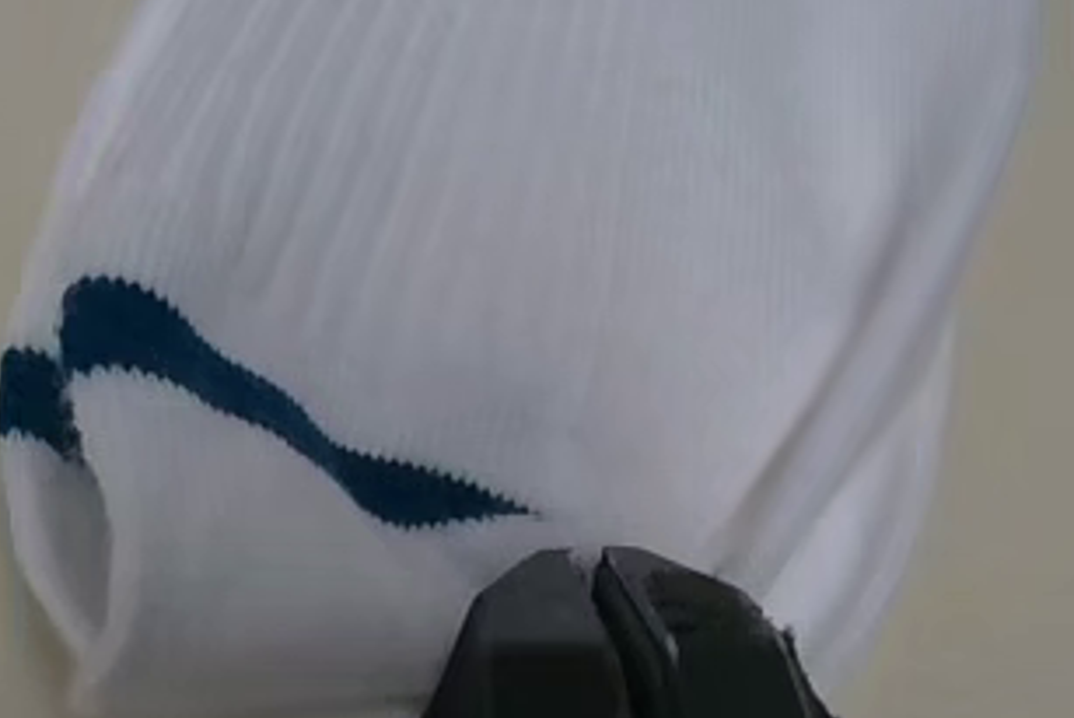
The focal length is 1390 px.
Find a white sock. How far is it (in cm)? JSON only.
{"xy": [526, 180], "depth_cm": 11.2}
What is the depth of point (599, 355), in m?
0.11
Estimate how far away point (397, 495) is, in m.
0.10
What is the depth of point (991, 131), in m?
0.13
